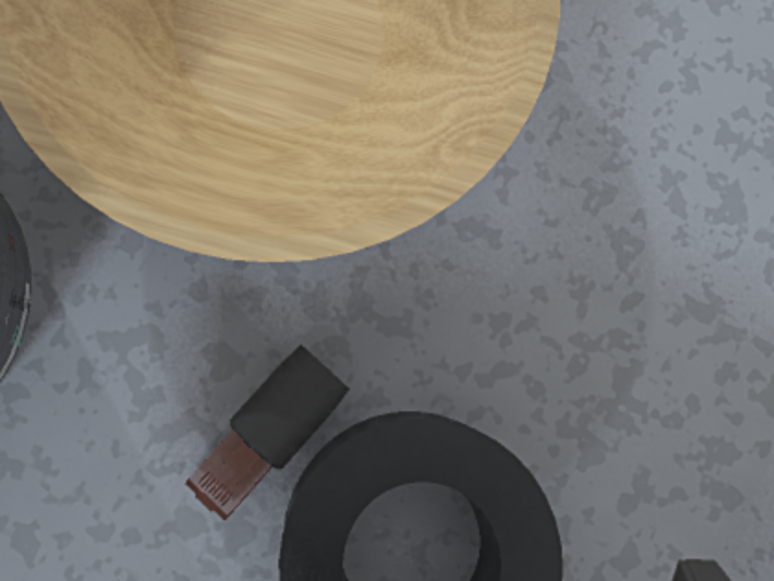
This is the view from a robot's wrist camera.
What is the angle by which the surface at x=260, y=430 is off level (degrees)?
3
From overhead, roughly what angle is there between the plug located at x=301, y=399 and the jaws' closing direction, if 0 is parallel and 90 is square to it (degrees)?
49
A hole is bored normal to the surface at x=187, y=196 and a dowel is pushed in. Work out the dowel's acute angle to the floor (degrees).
48
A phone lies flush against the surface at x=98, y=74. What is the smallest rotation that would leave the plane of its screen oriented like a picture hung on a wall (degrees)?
48
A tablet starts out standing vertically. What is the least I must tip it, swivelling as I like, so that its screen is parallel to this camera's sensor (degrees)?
82
